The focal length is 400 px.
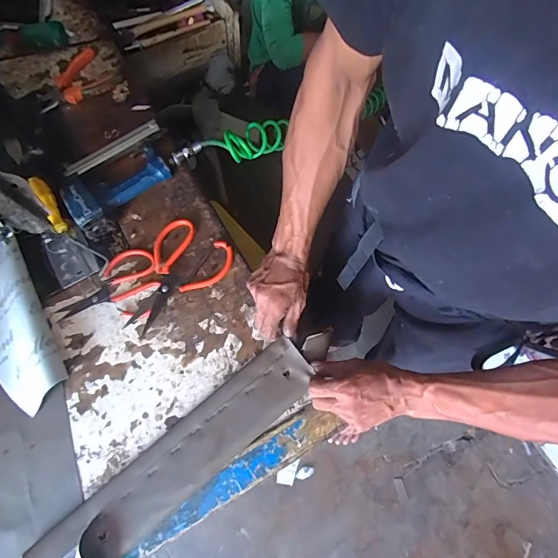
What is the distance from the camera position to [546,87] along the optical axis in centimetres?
19.8

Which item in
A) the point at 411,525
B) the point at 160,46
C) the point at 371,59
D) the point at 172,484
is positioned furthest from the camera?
the point at 411,525

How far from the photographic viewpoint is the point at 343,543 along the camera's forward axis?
1.147 meters

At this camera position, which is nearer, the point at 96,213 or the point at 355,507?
the point at 96,213

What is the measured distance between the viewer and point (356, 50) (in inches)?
14.01

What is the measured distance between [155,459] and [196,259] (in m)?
0.297

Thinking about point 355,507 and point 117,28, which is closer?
point 117,28

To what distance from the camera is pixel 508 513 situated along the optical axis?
118.8cm

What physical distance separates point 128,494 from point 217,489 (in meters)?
0.117

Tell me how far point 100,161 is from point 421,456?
3.876 ft

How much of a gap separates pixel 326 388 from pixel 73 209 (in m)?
0.459

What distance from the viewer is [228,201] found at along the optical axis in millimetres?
1418

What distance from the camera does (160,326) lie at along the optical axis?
62.0 centimetres

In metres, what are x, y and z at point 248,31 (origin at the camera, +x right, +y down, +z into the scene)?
(-0.105, -0.863, 1.383)

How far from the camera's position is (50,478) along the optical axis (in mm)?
569

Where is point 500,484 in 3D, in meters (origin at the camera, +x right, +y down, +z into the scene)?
(0.659, 0.612, 1.216)

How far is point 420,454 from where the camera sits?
1.238m

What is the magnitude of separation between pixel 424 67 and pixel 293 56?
3.205ft

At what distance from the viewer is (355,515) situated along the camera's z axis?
1.175 m

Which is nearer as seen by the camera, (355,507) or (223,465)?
(223,465)

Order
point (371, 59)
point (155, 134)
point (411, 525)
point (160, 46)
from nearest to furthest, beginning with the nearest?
point (371, 59) → point (155, 134) → point (160, 46) → point (411, 525)

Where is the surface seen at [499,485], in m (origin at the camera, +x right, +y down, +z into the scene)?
(0.657, 0.615, 1.215)

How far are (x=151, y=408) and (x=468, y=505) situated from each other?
105.5 centimetres
